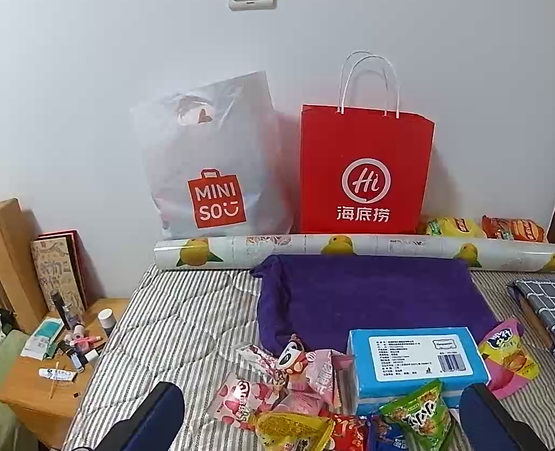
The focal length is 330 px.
proximity winner the pink-yellow bag at (508, 360) vs the purple cloth at (371, 293) = The pink-yellow bag.
estimated depth of the rolled lemon-print sheet at (360, 251) = 55.5 cm.
the cluttered nightstand at (57, 375) depth value = 55.4 cm.
spatial distance the white Miniso bag at (212, 169) to the purple cloth at (371, 293) = 32.9 cm.
distance between the green packet at (422, 414) and the cluttered nightstand at (57, 375) = 70.7 cm.
